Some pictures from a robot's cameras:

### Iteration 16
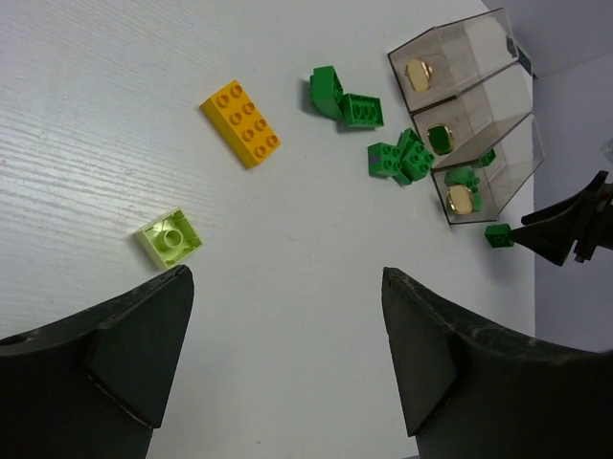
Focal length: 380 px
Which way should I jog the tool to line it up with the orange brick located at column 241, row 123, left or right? left
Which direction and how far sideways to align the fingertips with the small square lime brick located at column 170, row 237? left 9 cm

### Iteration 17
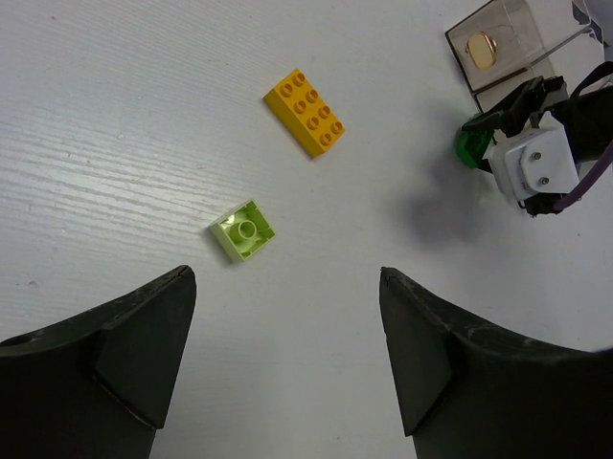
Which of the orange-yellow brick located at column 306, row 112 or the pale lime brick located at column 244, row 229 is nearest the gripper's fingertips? the pale lime brick

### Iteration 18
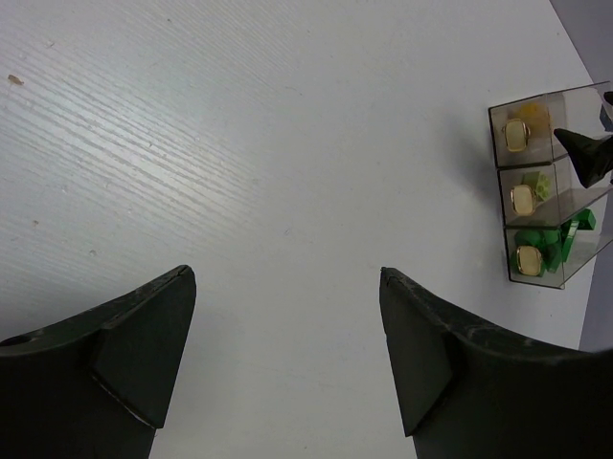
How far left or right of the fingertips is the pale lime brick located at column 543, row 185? right 29 cm
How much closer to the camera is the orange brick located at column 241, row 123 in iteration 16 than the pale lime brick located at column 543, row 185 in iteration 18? 14 cm

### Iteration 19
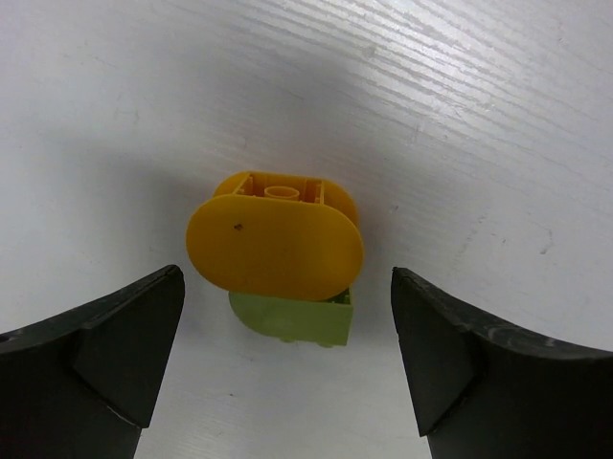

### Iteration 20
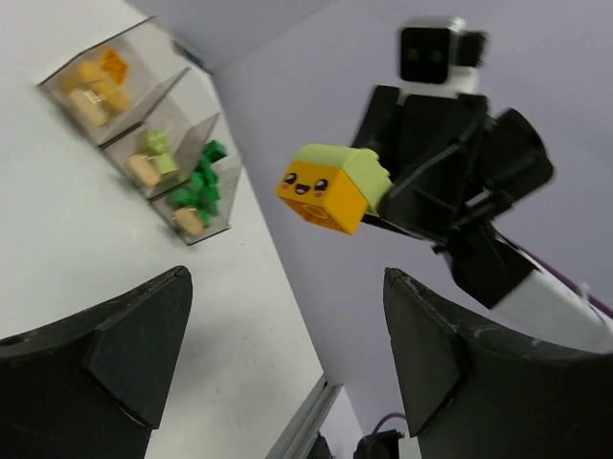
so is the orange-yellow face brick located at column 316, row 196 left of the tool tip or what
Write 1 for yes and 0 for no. 0
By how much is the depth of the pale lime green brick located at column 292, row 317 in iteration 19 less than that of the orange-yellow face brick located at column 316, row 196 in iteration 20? 2 cm
